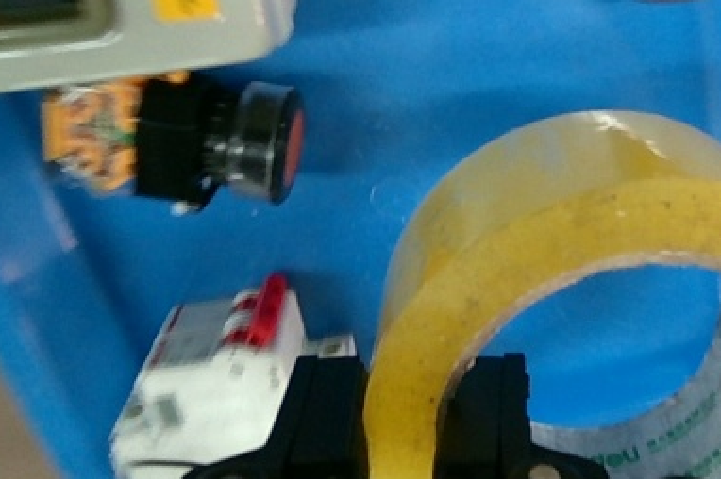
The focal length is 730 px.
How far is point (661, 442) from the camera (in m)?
0.168
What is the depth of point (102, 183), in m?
0.206
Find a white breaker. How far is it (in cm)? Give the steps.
Pixel: (210, 387)
Endpoints: (117, 477), (295, 300)
Span in pixels = √((295 - 117)² + (477 - 300)²) = 251 px
True span ≈ 8.0 cm
Depth = focal length · true span / span in pixels = 730 · 8.0 / 251 = 23.3 cm
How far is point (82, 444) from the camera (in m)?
0.239
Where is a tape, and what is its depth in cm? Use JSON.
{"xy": [570, 198], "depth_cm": 11.4}
